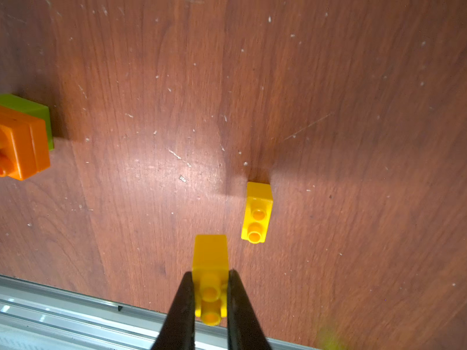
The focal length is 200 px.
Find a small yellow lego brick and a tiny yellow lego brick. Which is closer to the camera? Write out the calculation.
Small yellow lego brick: pixel (258, 191), depth ≈ 12.0 cm
Tiny yellow lego brick: pixel (210, 265), depth ≈ 9.1 cm
Comparison: 9.1 < 12.0
Closer: tiny yellow lego brick
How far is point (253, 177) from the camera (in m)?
0.13
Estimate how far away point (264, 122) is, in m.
0.12
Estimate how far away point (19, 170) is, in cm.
11.5
